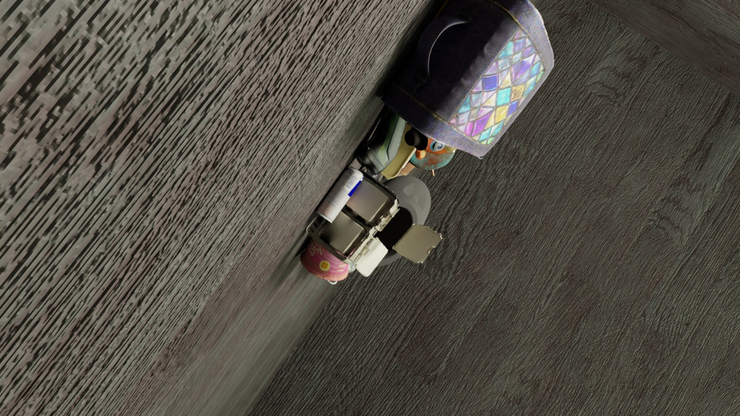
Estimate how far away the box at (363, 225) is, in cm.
90.0
